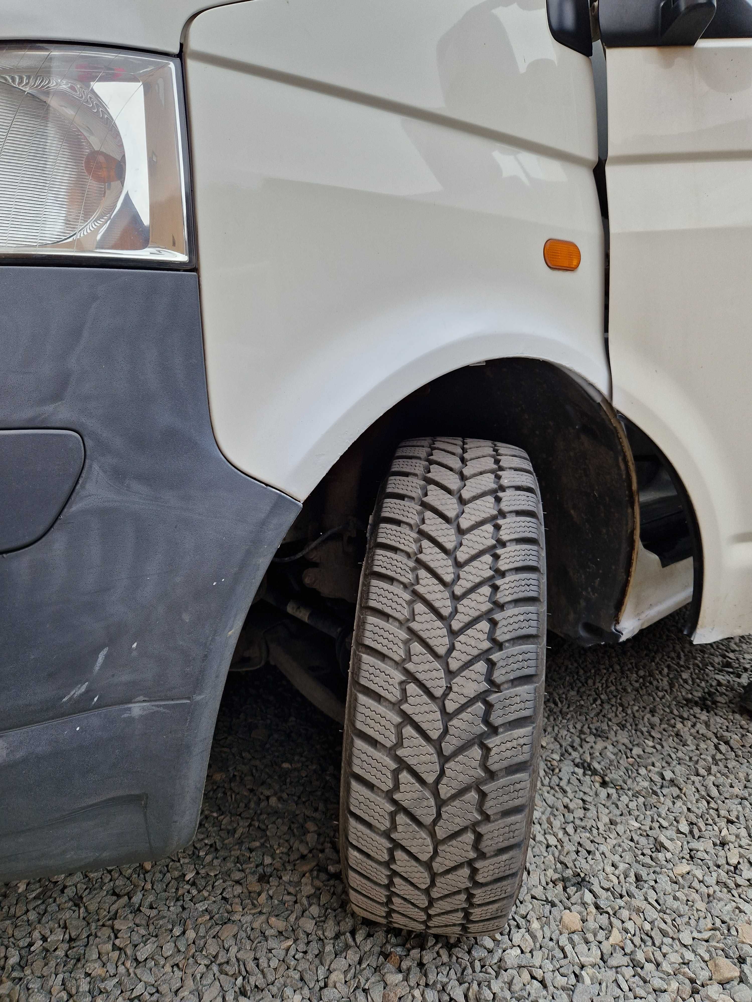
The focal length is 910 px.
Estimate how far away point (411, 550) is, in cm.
118.2
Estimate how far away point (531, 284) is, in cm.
119.0
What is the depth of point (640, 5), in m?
1.222
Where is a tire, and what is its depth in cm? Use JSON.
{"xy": [444, 691], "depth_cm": 115.9}
